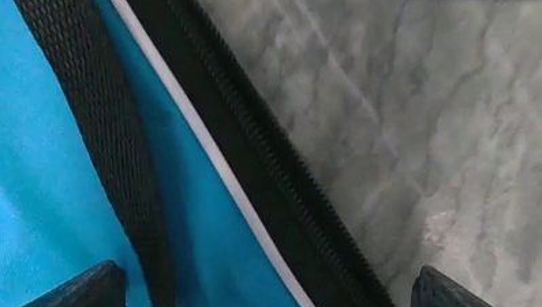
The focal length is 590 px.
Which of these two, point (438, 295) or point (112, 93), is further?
point (112, 93)

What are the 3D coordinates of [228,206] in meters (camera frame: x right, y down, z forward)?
(-0.010, 0.013, 0.147)

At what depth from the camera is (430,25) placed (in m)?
0.144

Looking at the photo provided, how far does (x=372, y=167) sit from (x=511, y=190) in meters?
0.037

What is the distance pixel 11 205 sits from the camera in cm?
14.7

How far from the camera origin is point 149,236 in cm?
14.8

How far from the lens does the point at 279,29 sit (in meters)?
0.146

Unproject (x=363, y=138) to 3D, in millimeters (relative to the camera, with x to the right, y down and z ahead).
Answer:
(24, -4, 150)

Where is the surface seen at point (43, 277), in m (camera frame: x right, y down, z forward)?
(-0.058, 0.032, 0.150)

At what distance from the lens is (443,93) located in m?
0.147

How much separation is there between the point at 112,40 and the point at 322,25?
0.163 ft

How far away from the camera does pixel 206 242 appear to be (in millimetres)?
148

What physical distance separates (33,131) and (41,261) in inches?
1.30

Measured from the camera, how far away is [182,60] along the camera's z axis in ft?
0.461

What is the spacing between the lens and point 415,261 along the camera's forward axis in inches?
6.15

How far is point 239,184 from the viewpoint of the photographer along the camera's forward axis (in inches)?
5.68

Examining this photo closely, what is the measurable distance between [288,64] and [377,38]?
0.022 meters

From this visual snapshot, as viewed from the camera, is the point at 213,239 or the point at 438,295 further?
the point at 213,239

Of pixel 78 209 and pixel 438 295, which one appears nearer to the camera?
pixel 438 295

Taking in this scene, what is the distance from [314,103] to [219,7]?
3.2 cm

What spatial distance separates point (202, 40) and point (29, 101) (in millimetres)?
44
